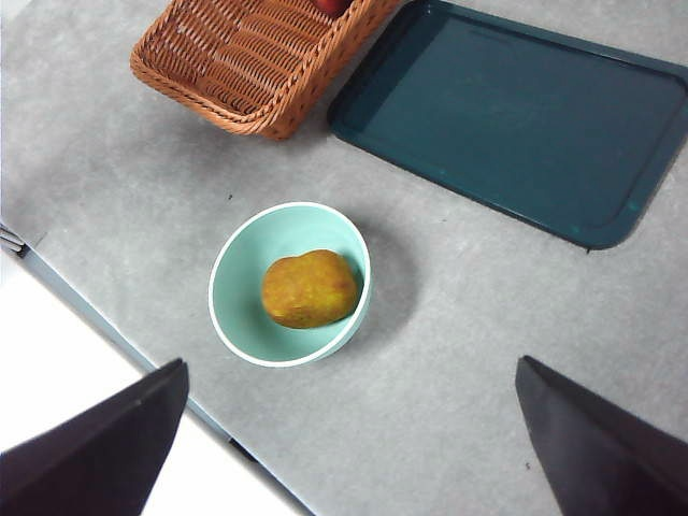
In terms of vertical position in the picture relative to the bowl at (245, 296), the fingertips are further down.
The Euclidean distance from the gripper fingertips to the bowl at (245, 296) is 26.3cm.
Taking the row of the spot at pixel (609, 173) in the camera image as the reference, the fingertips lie below it.
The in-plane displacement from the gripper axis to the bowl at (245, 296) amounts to 8.3cm left and 9.1cm down.
